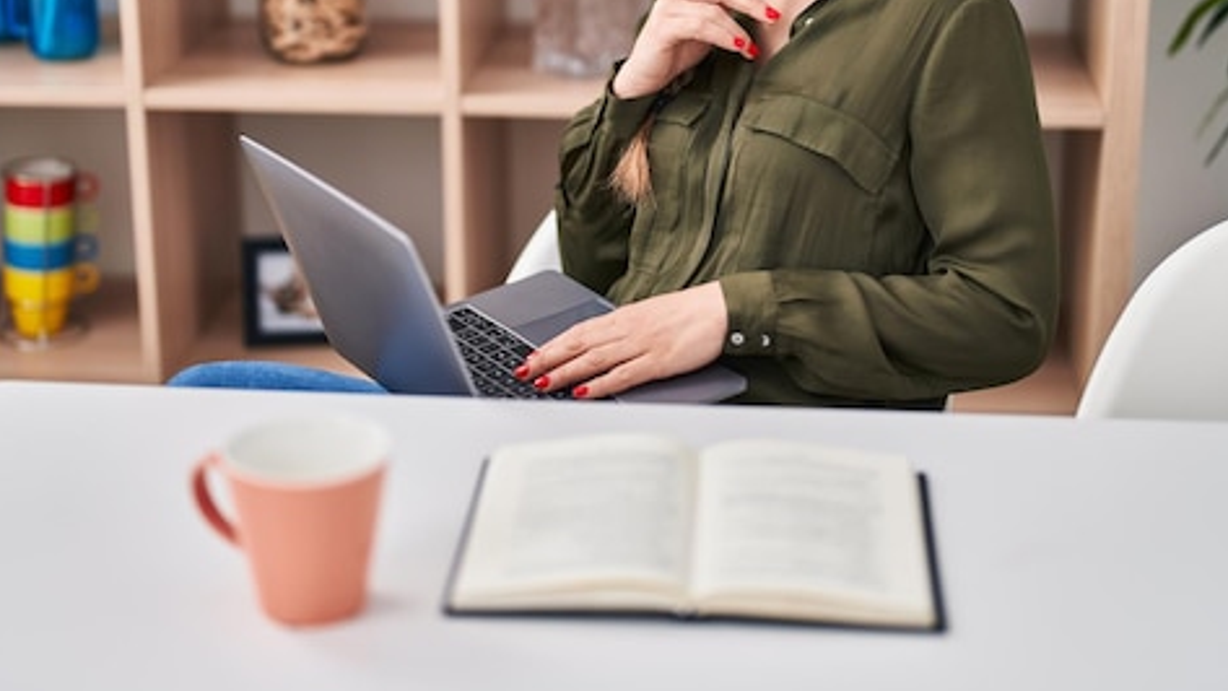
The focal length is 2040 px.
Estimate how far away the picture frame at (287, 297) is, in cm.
293.2
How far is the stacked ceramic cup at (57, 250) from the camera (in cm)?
286.7
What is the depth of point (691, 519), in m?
1.11
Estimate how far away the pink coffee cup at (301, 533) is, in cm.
104.4
